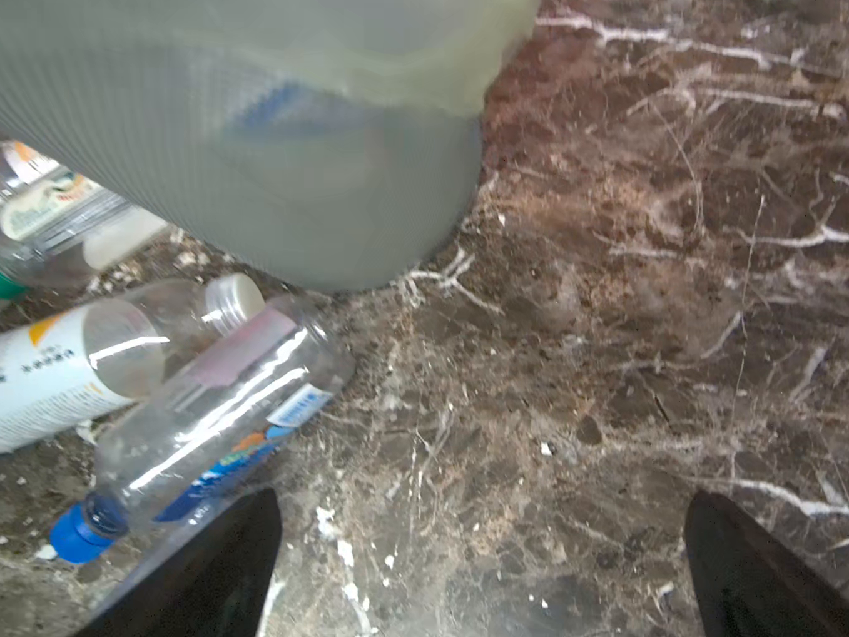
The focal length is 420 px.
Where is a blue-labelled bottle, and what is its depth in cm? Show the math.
Pixel: (215, 421)
Endpoints: (153, 392), (231, 486)
Size in pixels = sqrt((231 - 153)^2 + (486 - 392)^2) = 122 px
True size ≈ 6.8 cm
Depth = focal length * true size / size in pixels = 420 * 6.8 / 122 = 23.4 cm
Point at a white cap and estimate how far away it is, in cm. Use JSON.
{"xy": [231, 293], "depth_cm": 27.5}
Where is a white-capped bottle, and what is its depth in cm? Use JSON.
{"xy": [10, 390], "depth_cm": 24.5}
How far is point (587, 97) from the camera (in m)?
0.359
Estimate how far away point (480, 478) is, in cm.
27.1
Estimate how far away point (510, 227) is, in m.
0.326
